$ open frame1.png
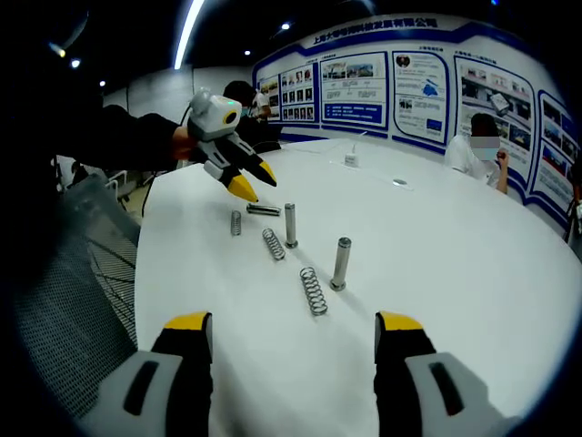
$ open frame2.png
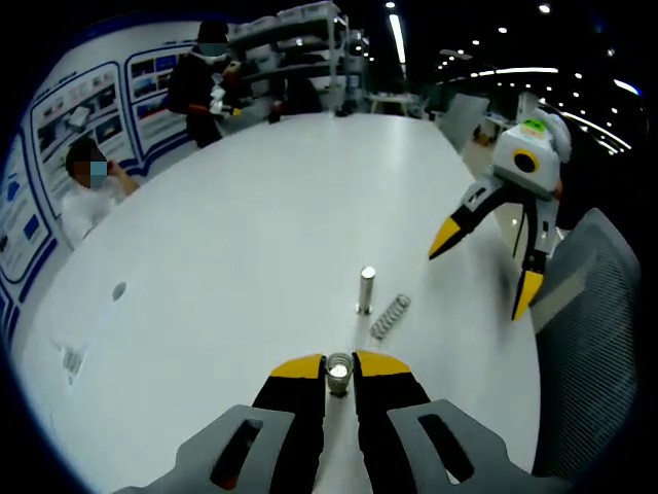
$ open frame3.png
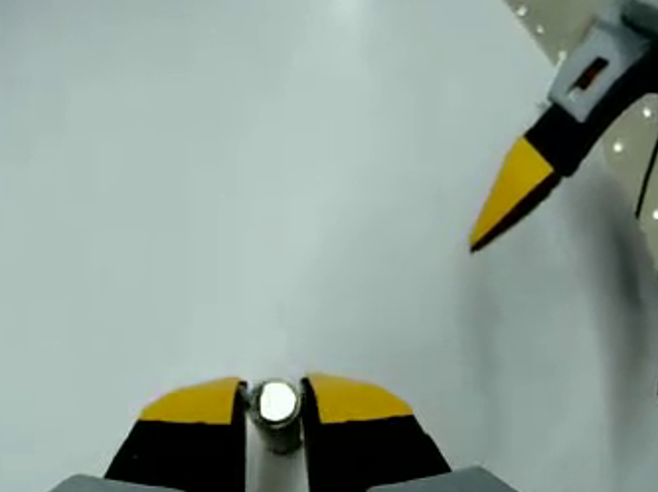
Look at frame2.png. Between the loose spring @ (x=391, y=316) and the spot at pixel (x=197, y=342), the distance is 8.0 inches.
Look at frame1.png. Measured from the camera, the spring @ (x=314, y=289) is 6.8 inches away.
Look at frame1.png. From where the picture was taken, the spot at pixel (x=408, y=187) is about 16.8 inches away.
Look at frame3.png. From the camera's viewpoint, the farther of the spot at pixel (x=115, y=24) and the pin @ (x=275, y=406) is the spot at pixel (x=115, y=24).
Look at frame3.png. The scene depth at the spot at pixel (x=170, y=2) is 17.2 inches.
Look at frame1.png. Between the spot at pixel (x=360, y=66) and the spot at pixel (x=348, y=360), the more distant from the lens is the spot at pixel (x=360, y=66).
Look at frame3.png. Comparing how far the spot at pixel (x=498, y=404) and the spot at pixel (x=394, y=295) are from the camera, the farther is the spot at pixel (x=394, y=295).
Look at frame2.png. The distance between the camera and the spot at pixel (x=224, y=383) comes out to 6.2 inches.
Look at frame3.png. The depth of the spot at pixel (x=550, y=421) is 6.3 inches.
